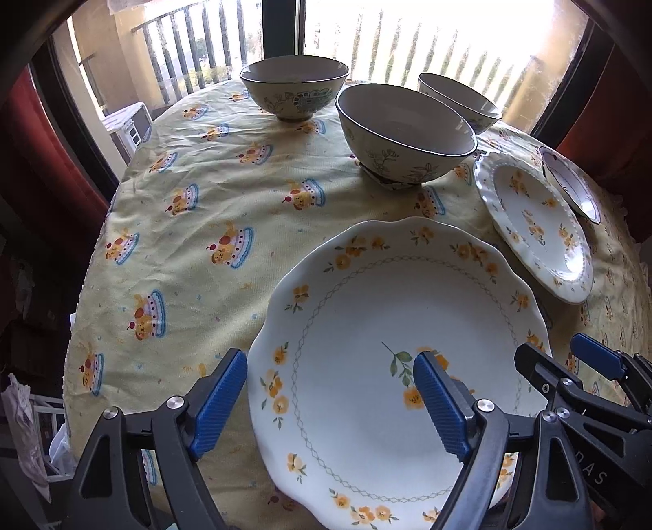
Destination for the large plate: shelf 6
Input: Now determine: the scalloped plate at x=390, y=325 or point x=504, y=204, which is farther from the camera?
Output: point x=504, y=204
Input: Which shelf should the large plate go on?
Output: The large plate should go on shelf 6.
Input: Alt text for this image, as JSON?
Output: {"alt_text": "Floral plates and bowls on a patterned yellow tablecloth by a bright window, with black and blue gripper fingers in front"}
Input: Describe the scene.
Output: A table covered with a pale yellow patterned cloth stands by a bright window with a railing outside. Three bowls and several plates decorated with floral designs are set out on it. Black gripper fingers with blue pads reach in from the bottom of the view.
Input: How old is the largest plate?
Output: I can't tell the plate's age from a photo.
